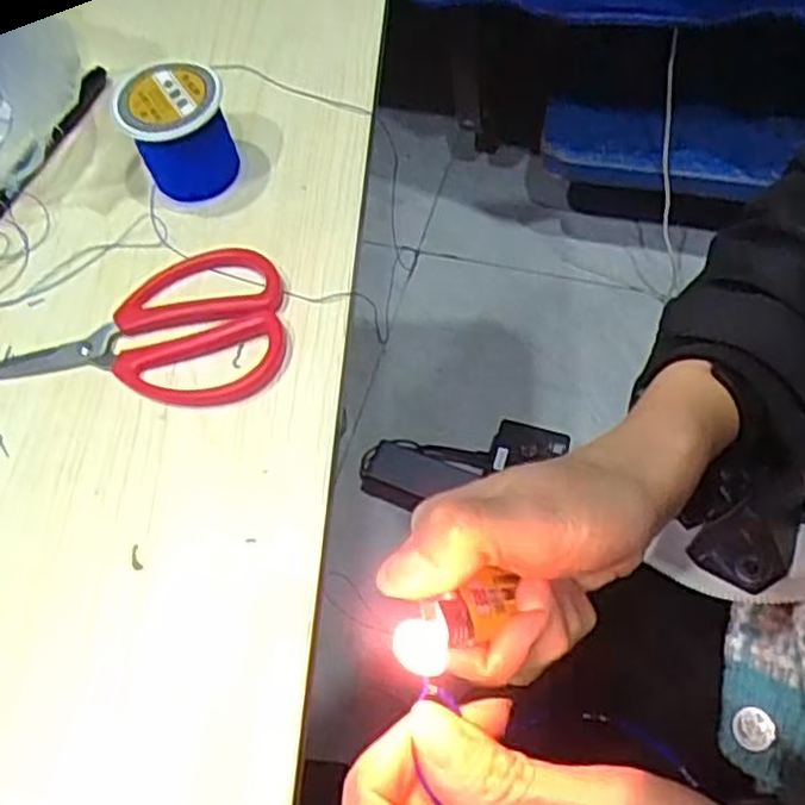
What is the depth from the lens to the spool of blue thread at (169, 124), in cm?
42.4
